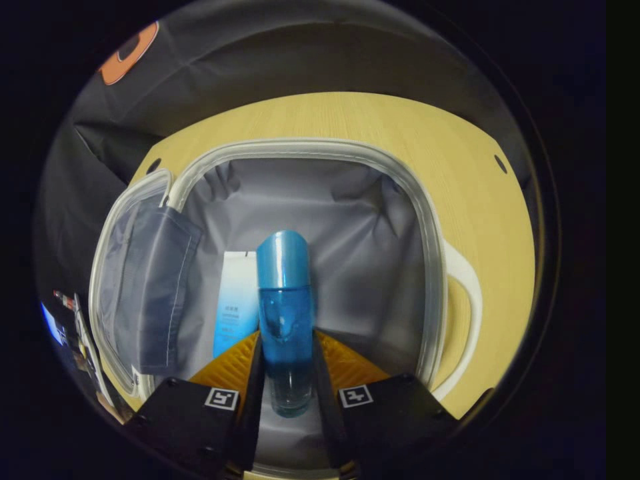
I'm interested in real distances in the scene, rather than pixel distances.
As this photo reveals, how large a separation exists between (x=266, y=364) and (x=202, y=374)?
0.152ft

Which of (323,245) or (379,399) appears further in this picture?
(323,245)

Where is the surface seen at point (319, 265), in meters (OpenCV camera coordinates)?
(0.000, 0.026, 0.197)

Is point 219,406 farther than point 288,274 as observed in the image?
No

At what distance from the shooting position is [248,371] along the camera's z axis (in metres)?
0.082

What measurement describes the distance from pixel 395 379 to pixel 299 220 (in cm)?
17.8

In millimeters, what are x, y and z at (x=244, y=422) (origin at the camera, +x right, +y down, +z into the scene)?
(-23, 74, 48)

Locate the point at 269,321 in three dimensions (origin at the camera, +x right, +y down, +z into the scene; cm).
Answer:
(-2.9, 5.5, 12.0)

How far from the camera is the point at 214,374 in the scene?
7.4 centimetres

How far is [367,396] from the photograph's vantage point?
0.060 metres

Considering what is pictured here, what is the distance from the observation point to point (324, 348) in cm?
11.1

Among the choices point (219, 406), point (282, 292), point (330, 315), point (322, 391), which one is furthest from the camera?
point (330, 315)

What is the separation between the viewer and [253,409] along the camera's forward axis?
5.8 cm

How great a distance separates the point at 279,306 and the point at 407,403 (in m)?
0.093

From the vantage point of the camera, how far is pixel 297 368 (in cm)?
11.0

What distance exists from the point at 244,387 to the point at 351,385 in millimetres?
46

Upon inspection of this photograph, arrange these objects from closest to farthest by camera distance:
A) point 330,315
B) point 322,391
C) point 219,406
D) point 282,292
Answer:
1. point 219,406
2. point 322,391
3. point 282,292
4. point 330,315

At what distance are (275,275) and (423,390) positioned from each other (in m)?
0.106

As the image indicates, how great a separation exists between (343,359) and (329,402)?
0.037 meters

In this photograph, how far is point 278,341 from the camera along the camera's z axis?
114 millimetres

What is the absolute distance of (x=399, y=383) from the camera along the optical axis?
0.220 feet

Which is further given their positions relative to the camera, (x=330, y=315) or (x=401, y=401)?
(x=330, y=315)

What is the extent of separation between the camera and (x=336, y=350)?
0.353ft
